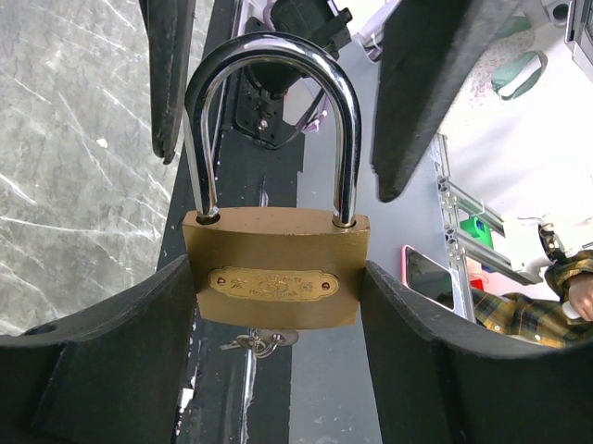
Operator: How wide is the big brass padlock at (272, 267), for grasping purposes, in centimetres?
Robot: 5
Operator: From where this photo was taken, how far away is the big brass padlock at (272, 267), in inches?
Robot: 5
